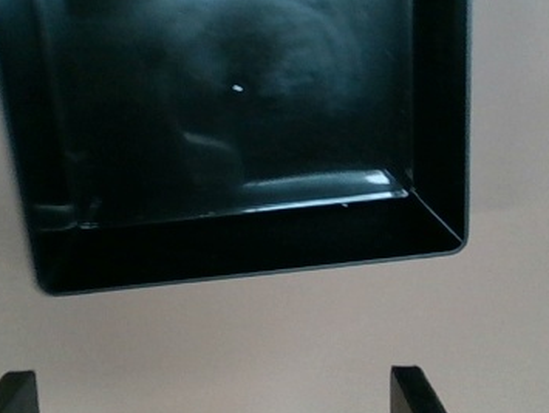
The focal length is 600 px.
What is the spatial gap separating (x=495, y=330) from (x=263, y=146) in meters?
0.29

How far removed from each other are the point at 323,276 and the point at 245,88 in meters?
0.19

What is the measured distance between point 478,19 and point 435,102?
0.09 meters

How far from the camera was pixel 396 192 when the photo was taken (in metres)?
0.54

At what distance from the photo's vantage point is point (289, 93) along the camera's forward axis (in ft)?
1.63

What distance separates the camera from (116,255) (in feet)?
1.57

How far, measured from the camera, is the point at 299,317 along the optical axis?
57.1 cm

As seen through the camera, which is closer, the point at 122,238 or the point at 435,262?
the point at 122,238

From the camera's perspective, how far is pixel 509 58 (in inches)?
19.81

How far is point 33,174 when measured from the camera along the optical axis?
0.43 m

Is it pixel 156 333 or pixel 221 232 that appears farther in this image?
pixel 156 333

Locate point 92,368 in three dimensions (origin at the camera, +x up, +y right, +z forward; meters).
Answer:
(-0.152, -0.172, 0.570)

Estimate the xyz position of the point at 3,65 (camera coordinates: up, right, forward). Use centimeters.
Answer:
(9.5, -18.3, 39.0)

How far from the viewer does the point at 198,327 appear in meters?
0.57

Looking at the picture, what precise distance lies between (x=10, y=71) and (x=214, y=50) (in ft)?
0.52

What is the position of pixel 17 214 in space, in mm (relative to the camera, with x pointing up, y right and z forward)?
(-6, -223, 513)

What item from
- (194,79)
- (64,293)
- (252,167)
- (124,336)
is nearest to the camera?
(64,293)

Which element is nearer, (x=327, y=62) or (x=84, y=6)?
(x=84, y=6)

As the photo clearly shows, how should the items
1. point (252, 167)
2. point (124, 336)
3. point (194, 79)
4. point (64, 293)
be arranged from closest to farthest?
point (64, 293)
point (194, 79)
point (252, 167)
point (124, 336)

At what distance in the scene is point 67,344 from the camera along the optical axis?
1.835 feet

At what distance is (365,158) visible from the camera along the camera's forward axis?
525mm

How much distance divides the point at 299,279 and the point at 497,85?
0.799 ft

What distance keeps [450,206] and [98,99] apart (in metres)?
0.29
